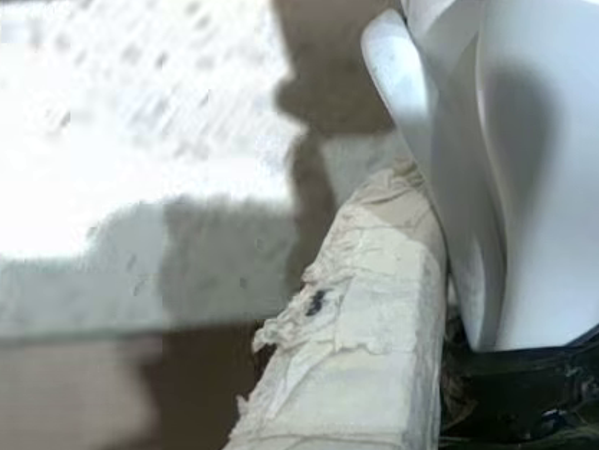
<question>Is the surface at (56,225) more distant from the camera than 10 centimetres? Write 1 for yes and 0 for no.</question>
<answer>1</answer>
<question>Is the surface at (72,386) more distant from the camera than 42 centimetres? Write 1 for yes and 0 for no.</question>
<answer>1</answer>
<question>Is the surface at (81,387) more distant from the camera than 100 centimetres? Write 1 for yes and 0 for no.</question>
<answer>0</answer>
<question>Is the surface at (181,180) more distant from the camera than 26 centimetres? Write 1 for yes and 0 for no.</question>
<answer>0</answer>
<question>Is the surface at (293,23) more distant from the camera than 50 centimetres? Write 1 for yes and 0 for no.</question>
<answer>0</answer>
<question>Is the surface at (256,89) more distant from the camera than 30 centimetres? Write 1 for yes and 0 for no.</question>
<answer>0</answer>
